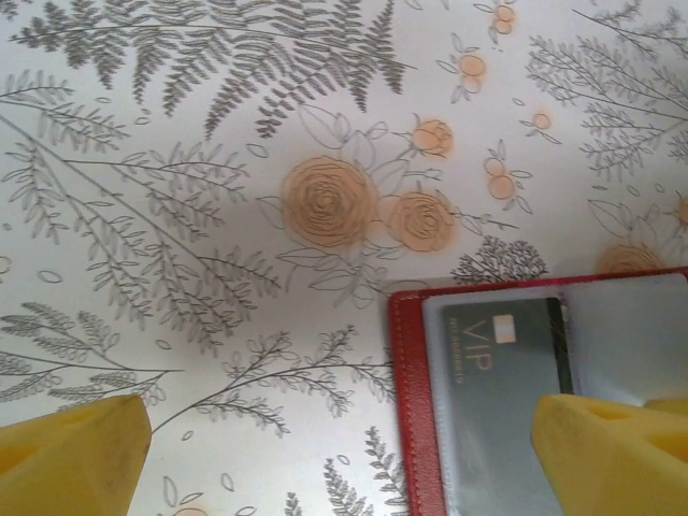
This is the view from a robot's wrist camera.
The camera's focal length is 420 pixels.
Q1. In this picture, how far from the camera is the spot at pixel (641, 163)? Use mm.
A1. 208 millimetres or so.

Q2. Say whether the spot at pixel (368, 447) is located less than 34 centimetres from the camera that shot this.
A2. Yes.

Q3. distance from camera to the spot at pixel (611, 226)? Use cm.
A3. Its depth is about 19.9 centimetres.

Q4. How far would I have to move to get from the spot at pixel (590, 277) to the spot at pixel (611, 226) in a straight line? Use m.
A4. Looks like 0.029 metres.

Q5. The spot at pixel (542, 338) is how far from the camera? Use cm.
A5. Roughly 17.4 centimetres from the viewpoint.

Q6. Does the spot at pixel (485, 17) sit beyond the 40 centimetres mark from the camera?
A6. No.

